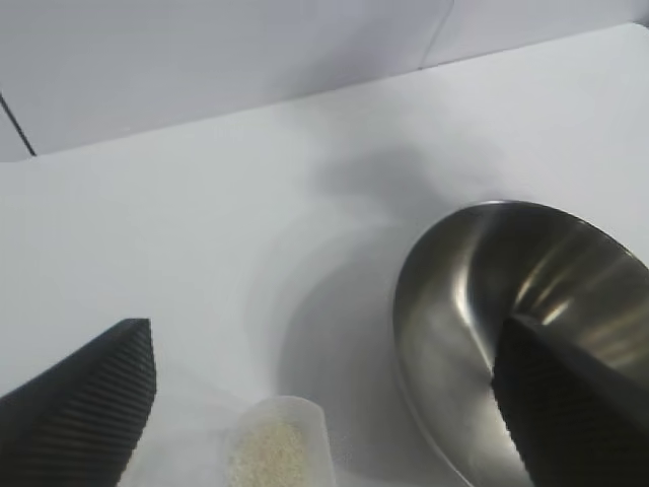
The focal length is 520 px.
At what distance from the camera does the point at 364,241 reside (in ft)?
1.57

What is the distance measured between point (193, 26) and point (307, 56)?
0.427 ft

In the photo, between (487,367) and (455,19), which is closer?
(487,367)

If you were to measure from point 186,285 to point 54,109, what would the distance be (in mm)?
178

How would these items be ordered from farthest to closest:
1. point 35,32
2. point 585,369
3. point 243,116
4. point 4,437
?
point 243,116 > point 35,32 > point 585,369 > point 4,437

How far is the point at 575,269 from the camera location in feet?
1.33

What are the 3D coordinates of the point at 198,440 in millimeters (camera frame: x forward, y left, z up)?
(371, 93, -143)

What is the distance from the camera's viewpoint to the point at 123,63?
0.42 metres

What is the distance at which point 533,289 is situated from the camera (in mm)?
425

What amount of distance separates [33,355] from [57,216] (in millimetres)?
114

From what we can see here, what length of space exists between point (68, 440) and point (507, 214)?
0.37 m

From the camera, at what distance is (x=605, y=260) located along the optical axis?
39.0cm

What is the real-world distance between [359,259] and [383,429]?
0.14 metres

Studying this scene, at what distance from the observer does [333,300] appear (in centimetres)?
44.4

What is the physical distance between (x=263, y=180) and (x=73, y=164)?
16.3 centimetres

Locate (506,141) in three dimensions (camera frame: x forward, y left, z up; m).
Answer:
(0.570, -0.191, 0.104)

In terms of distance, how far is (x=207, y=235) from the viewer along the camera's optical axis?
1.470 ft

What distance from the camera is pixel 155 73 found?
1.455 feet

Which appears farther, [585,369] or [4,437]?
[585,369]

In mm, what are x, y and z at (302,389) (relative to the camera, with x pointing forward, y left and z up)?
(402, 22, -117)

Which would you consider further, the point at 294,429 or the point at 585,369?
the point at 294,429

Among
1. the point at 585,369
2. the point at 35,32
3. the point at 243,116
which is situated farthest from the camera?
the point at 243,116

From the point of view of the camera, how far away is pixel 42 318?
385mm
